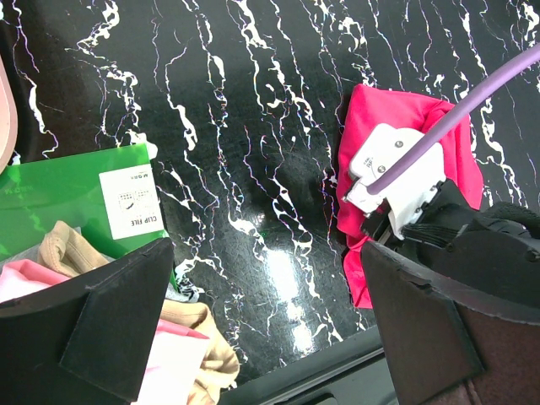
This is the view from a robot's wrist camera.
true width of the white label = 53 mm.
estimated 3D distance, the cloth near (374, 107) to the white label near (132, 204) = 300 mm.
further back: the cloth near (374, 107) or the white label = The cloth.
